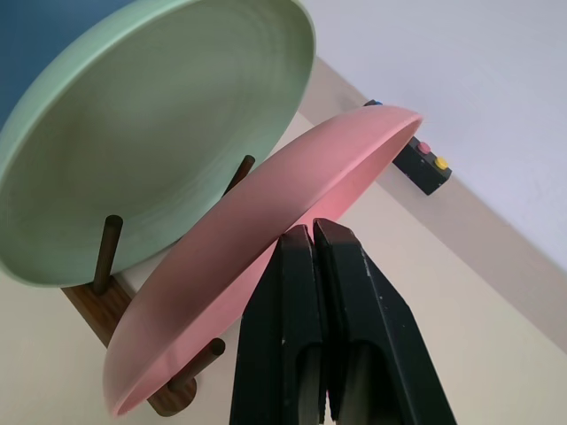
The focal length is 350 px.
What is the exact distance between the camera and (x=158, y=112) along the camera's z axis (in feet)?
0.59

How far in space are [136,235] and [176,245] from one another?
146mm

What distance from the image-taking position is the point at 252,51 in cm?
18.2

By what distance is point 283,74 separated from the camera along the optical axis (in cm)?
21.1

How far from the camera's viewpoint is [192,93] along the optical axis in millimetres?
186

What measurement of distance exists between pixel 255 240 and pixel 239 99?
0.15 m

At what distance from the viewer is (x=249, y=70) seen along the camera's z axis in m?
0.20

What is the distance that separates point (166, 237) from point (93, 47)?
170mm

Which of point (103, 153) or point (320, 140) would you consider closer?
point (320, 140)

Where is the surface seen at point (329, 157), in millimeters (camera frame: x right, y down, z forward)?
(14, -15, 98)

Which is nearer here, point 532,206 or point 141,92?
point 141,92

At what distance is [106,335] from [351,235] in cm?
18.9

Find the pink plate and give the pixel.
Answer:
(267, 257)

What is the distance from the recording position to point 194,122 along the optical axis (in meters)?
0.21

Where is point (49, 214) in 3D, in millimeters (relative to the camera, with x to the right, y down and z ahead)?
(-109, 1, 165)

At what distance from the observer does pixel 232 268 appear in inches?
3.54

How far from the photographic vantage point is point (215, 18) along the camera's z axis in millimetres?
143

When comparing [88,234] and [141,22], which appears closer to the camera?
[141,22]
